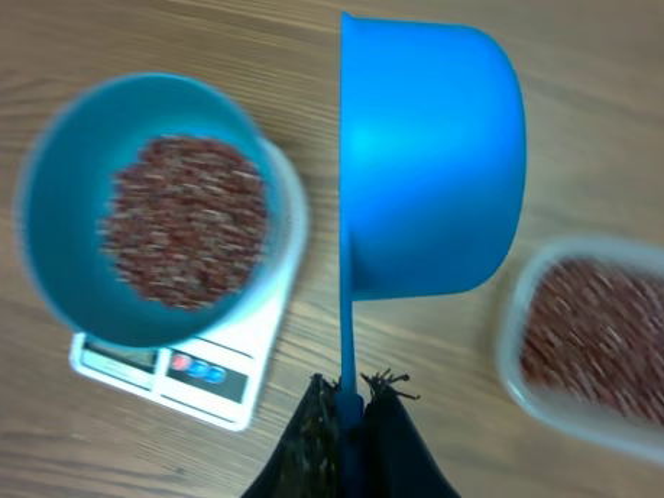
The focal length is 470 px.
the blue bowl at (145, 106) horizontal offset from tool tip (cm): left: 14.9
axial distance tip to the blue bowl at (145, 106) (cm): 24.7
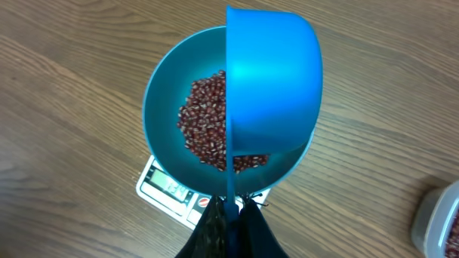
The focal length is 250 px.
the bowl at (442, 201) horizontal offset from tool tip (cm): right: 19.5
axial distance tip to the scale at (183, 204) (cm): 16.4
